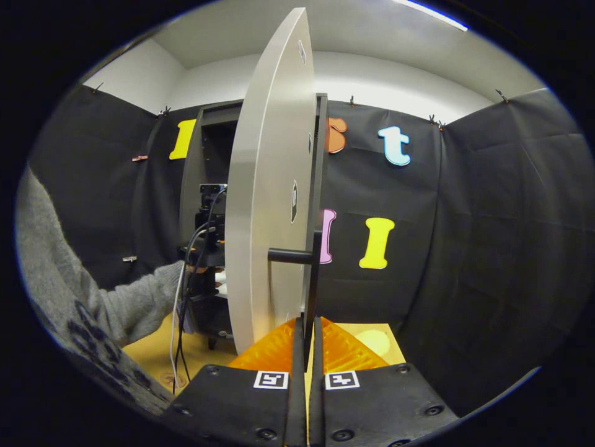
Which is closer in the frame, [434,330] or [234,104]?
[234,104]

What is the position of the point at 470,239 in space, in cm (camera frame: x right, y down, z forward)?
(86.7, 8.8, 72.2)

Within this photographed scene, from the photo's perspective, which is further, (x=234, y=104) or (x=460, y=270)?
(x=460, y=270)

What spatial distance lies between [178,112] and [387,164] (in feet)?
4.478

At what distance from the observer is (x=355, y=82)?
929 mm

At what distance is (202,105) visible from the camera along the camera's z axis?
3.116ft

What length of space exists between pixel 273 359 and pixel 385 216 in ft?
3.273

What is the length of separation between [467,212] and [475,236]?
0.156 metres

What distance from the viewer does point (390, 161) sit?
915mm

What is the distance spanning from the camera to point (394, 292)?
0.986 meters

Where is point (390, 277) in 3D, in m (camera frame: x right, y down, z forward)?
(0.510, 0.337, 0.979)

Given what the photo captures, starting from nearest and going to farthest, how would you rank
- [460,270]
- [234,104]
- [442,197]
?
[234,104] → [460,270] → [442,197]

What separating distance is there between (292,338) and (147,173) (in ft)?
4.439

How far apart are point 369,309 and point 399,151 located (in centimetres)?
101.8

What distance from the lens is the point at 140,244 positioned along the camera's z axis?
96.1 centimetres

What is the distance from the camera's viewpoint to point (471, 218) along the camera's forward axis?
0.726 metres

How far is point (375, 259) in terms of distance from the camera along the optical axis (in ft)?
3.186

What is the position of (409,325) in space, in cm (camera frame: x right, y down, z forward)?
(71.3, 74.4, 97.1)

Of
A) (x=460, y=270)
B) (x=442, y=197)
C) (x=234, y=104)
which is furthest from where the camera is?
(x=442, y=197)

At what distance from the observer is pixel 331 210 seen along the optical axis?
957mm

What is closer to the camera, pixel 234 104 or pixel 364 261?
pixel 234 104

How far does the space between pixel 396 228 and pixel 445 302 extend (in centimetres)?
57.1

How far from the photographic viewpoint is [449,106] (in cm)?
87.1
